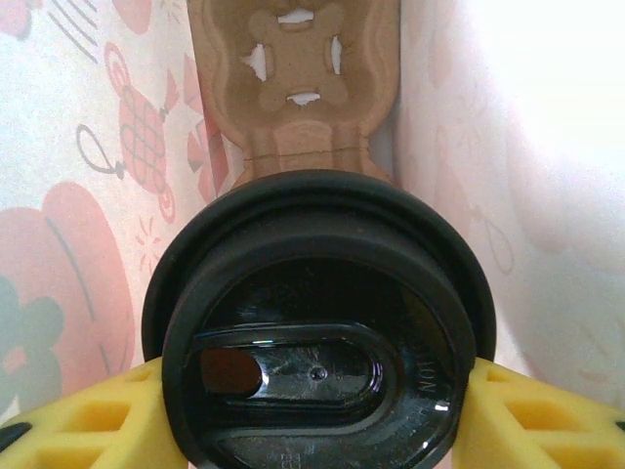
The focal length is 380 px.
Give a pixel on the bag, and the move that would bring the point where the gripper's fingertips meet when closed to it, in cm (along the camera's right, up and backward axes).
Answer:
(547, 117), offset (5.4, 6.3, 0.3)

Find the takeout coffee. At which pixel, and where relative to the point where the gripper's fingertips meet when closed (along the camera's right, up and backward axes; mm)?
[312, 293], offset (-2, 23, 14)

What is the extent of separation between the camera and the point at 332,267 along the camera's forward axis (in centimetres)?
7.7

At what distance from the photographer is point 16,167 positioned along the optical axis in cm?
7.5

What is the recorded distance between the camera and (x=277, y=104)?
0.247 metres

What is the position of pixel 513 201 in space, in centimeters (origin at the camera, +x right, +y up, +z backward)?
(5.6, 1.0, -10.8)

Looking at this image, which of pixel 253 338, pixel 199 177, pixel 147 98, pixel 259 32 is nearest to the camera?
pixel 253 338

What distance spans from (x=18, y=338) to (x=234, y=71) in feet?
0.635

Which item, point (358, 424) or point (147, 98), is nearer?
point (358, 424)

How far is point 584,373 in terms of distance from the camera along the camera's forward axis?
84mm

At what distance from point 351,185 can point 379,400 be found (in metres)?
0.048

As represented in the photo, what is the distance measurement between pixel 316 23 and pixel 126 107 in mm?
152

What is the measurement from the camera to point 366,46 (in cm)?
23.1

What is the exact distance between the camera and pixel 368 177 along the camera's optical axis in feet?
0.279

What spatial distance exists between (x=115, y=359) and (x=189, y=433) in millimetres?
56

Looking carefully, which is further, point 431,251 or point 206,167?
point 206,167

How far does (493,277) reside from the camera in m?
0.123

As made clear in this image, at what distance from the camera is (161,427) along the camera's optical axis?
0.072 m

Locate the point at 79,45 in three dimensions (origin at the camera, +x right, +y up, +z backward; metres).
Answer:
(-0.063, 0.051, -0.101)
